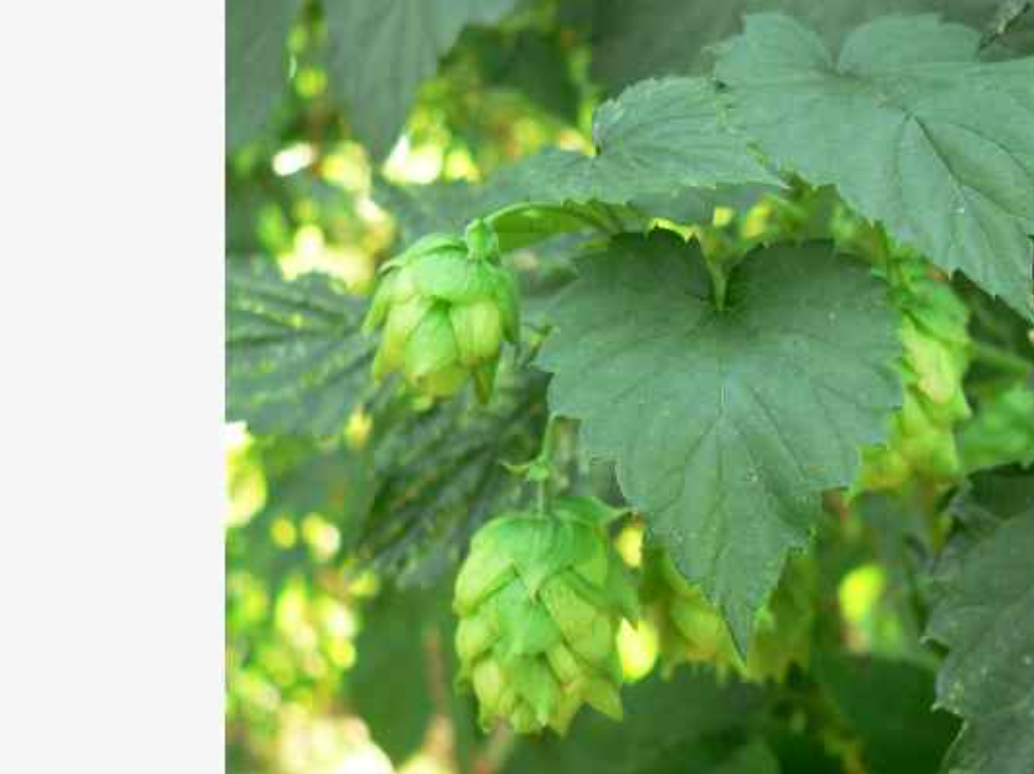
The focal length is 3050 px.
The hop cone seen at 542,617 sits 0.532 m from the camera.
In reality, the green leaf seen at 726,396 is 0.058 m wide.
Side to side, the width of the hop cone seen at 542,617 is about 0.032 m.
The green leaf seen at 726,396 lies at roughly 0.509 m from the camera.
